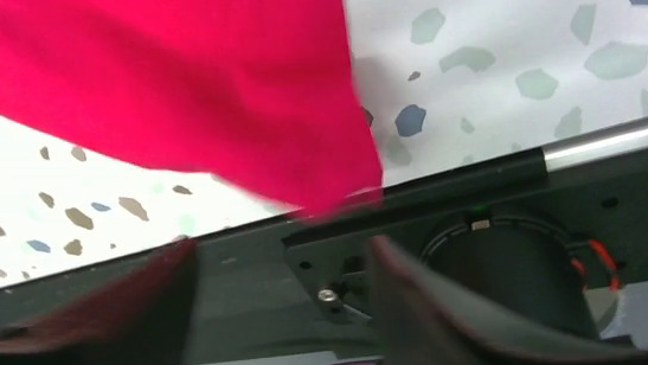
Left or right: which way must the jaws travel to line up with the cloth located at <161, 32>?
=> left
Report the distance the cloth located at <161, 32> lies ahead of the fingertips along the gripper's heading. Give it in cm. Just the number.
=> 8.7
